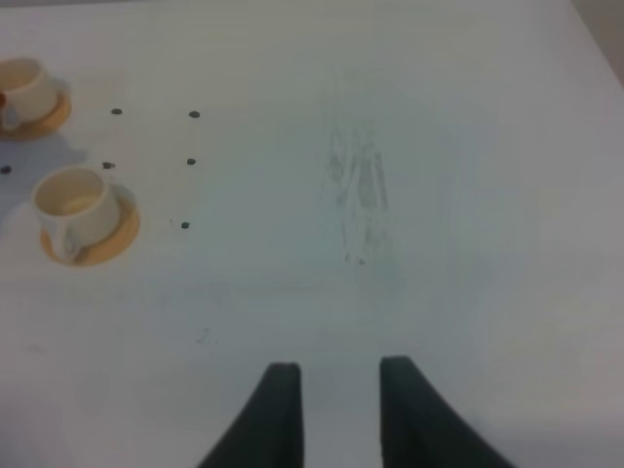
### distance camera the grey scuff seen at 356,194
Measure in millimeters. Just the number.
480

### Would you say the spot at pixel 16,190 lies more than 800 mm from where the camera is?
no

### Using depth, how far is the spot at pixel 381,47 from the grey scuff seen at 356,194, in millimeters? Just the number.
210

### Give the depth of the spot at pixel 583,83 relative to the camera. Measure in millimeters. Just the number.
561

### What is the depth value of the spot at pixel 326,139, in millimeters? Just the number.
523

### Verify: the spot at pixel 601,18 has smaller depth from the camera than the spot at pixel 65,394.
no

